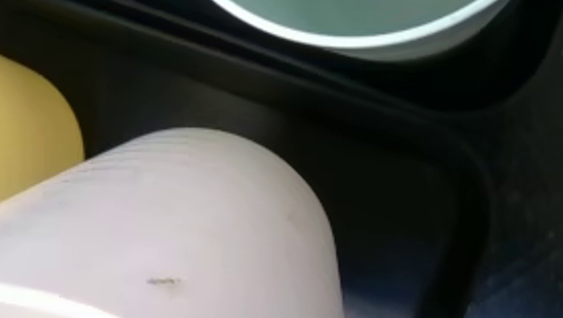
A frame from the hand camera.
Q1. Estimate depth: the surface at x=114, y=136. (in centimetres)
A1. The range from the camera to the surface at x=114, y=136 is 20.6 centimetres.

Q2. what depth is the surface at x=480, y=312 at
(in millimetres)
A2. In camera coordinates, the surface at x=480, y=312 has a depth of 179 millimetres.

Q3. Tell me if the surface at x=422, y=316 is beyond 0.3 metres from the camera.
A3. No.

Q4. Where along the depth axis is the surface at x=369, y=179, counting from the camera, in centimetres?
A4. The z-distance from the camera to the surface at x=369, y=179 is 18.7 centimetres.

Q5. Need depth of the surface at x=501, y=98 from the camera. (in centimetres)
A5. Measured from the camera, the surface at x=501, y=98 is 18.0 centimetres away.

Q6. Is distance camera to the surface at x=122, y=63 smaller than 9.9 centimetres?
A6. No.

